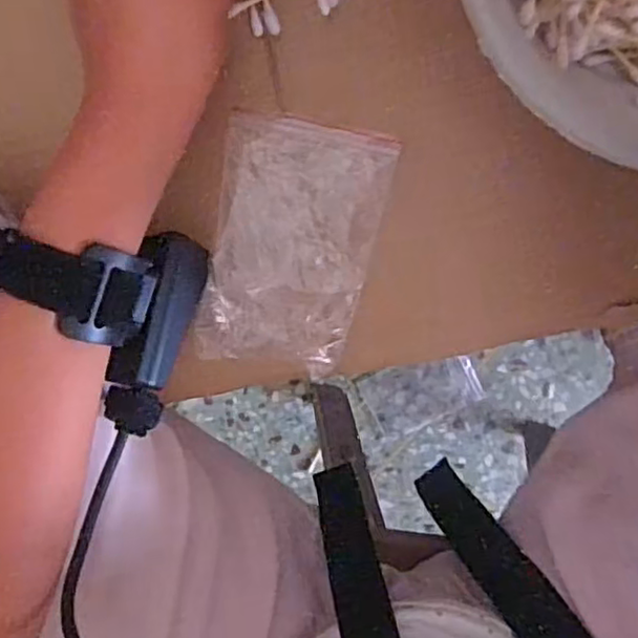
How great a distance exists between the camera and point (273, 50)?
0.299 m

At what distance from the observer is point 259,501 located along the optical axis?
39.6 centimetres

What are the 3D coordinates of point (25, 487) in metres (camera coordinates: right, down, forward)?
(-0.110, 0.062, 0.246)

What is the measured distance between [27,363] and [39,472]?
41 mm

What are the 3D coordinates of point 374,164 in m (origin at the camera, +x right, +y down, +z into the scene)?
(0.024, -0.072, 0.306)

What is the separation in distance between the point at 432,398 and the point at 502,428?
0.085m

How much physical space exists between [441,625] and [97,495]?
198 millimetres

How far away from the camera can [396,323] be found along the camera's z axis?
338 mm

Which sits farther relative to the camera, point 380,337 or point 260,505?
point 260,505

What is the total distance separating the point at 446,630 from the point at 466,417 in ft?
1.457

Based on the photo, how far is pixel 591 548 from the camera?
36.1 cm

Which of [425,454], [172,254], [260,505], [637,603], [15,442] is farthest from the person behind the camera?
[425,454]

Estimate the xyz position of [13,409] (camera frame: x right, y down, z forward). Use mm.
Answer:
(-117, 34, 249)

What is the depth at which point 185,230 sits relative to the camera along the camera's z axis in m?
0.303

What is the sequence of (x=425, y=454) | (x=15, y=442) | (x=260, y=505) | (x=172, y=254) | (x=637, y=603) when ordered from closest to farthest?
(x=15, y=442) < (x=172, y=254) < (x=637, y=603) < (x=260, y=505) < (x=425, y=454)

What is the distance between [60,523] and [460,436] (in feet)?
1.989

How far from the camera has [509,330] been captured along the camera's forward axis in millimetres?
345

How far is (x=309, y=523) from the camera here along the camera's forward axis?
0.458m

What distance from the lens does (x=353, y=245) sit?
0.316m

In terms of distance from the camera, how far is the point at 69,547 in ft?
0.858

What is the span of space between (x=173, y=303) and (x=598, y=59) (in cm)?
21.3

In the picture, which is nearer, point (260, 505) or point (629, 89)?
point (629, 89)

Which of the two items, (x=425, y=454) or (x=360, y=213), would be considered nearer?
(x=360, y=213)
